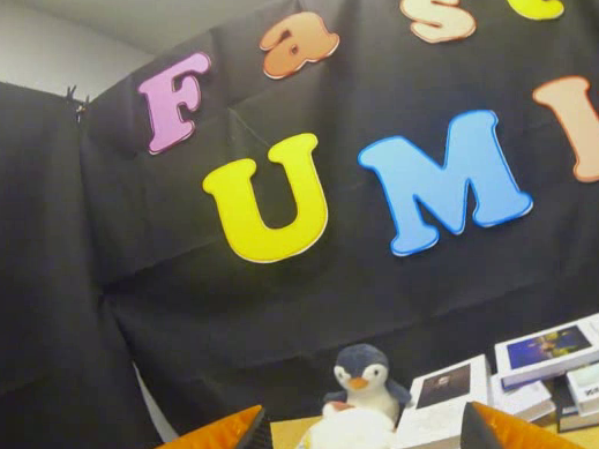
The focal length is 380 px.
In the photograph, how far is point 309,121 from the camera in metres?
0.951

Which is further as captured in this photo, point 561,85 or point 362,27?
point 362,27

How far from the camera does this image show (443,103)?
0.836 m

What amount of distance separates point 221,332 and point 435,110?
86.7 cm

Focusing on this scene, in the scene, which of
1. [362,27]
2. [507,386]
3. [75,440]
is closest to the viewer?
[507,386]

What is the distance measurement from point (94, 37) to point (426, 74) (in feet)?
7.736

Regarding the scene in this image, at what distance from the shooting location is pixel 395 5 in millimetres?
889

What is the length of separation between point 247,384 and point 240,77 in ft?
3.261

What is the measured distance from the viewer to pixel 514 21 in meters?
0.767

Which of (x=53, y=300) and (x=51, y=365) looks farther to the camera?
(x=53, y=300)

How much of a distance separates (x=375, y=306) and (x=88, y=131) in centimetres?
118.5

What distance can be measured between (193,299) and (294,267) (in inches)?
12.61

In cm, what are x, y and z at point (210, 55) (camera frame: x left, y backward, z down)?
(30.1, -107.2, -61.1)

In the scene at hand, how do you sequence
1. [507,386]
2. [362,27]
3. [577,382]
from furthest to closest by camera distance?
[362,27]
[507,386]
[577,382]

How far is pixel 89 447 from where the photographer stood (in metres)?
0.731

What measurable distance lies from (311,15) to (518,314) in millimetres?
1102

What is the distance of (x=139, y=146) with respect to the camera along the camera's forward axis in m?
1.117

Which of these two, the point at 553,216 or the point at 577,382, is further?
the point at 553,216

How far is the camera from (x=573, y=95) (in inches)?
28.12

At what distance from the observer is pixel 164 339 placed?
104.6cm

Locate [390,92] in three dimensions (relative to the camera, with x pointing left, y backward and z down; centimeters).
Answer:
(-21.4, -88.4, -38.5)

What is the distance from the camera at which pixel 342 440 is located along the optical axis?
502 mm

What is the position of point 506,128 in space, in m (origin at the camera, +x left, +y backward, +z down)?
(-0.476, -0.781, -0.277)
